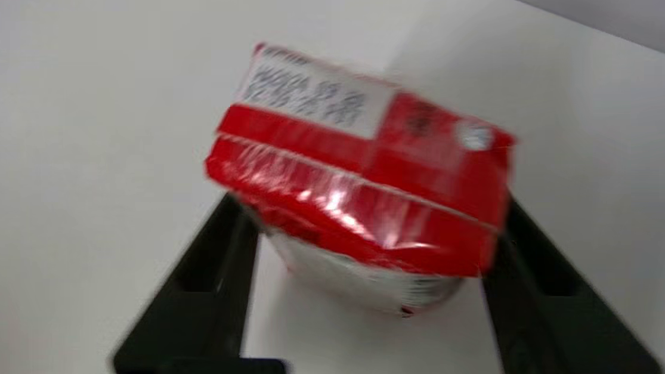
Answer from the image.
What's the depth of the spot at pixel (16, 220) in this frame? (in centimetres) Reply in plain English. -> Measured from the camera, the spot at pixel (16, 220) is 17.2 centimetres away.
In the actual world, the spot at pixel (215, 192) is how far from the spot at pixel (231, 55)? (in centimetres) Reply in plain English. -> As the crow flies, the spot at pixel (215, 192) to the spot at pixel (231, 55) is 7.7 centimetres.
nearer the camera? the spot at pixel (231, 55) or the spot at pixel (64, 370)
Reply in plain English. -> In the depth comparison of the spot at pixel (231, 55) and the spot at pixel (64, 370), the closer one is the spot at pixel (64, 370).
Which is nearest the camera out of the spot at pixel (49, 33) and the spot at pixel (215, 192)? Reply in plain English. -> For the spot at pixel (49, 33) versus the spot at pixel (215, 192), closer to the camera is the spot at pixel (215, 192).
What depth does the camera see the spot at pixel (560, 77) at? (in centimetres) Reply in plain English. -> The camera sees the spot at pixel (560, 77) at a depth of 18.5 centimetres.
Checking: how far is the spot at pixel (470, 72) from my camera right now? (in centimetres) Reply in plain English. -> In camera coordinates, the spot at pixel (470, 72) has a depth of 18.9 centimetres.
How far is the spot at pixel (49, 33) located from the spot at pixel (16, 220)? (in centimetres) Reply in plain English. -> The vector from the spot at pixel (49, 33) to the spot at pixel (16, 220) has a length of 11.1 centimetres.
